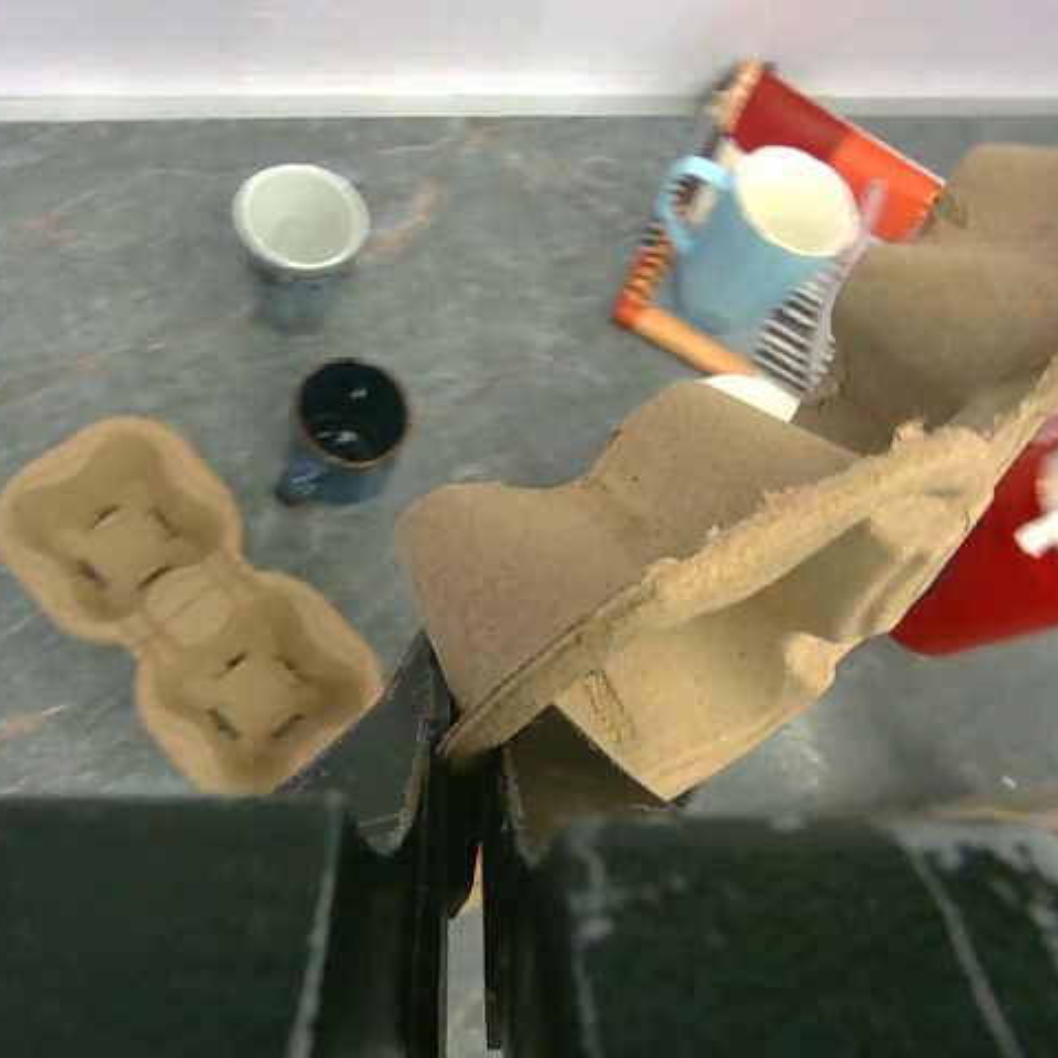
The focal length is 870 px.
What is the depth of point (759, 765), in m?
0.538
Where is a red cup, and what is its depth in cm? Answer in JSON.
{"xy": [997, 594], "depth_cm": 50.0}
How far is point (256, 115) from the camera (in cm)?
59.5
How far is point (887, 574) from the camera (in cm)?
14.4
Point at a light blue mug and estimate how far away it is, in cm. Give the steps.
Position in the image: (781, 221)
Opposite edges: (678, 251), (857, 212)
Apparent span = √((857 - 678)² + (251 - 212)²) = 183 px
Real span ≈ 11.5 cm
Depth = focal length × real span / apparent span = 870 × 11.5 / 183 = 54.7 cm
